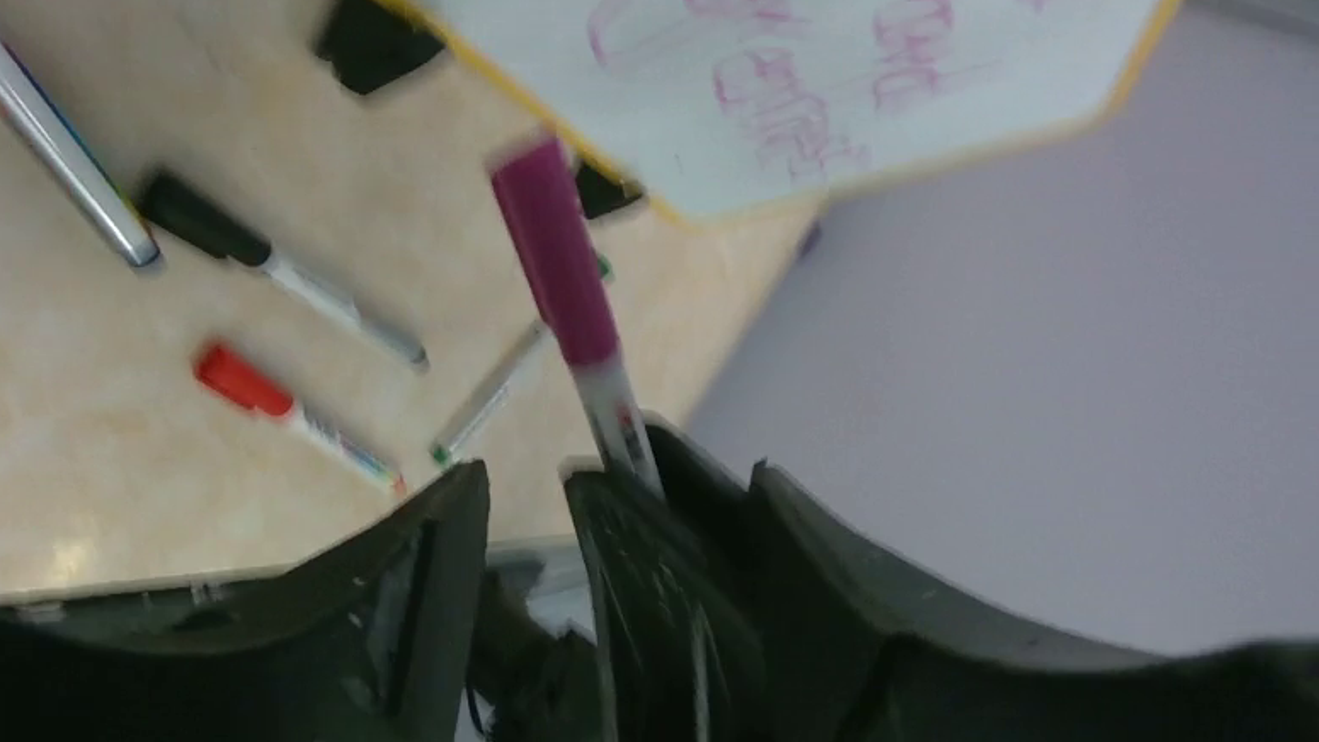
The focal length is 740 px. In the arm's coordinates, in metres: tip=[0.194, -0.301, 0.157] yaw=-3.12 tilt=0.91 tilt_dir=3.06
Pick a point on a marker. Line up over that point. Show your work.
Marker: at (108, 201)
Going straight down, the gripper lands at: (609, 485)
Offset right in the image ≈ -0.021 m
Offset up in the image ≈ 0.015 m
Image right, in the arm's axes = (cos(yaw), sin(yaw)) = (cos(-3.12), sin(-3.12)) = (-1.000, -0.022)
Image up, in the arm's axes = (-sin(yaw), cos(yaw)) = (0.022, -1.000)
Move = offset right × image right + offset up × image up = -0.021 × (-1.000, -0.022) + 0.015 × (0.022, -1.000) = (0.021, -0.015) m
New position = tip + move = (0.194, -0.301) + (0.021, -0.015) = (0.215, -0.316) m
Length of the move = √(0.021² + (-0.015)²) = 0.026 m
Lined up to begin with (within 0.02 m)? 0.026 ≥ 0.02, so no
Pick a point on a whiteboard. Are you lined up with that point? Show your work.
Whiteboard: at (749, 92)
Going straight down, the gripper lands at: (609, 485)
Offset right in the image ≈ 0.171 m
Offset up in the image ≈ -0.024 m (measured parallel to the ground, though from here the point appears above the landing spot)
Image right, in the arm's axes = (cos(yaw), sin(yaw)) = (cos(-3.12), sin(-3.12)) = (-1.000, -0.022)
Image up, in the arm's axes = (-sin(yaw), cos(yaw)) = (0.022, -1.000)
Move = offset right × image right + offset up × image up = 0.171 × (-1.000, -0.022) + (-0.024) × (0.022, -1.000) = (-0.172, 0.020) m
New position = tip + move = (0.194, -0.301) + (-0.172, 0.020) = (0.022, -0.281) m
Length of the move = √((-0.172)² + 0.020²) = 0.173 m
Lined up (within 0.02 m)? 0.173 ≥ 0.02, so no
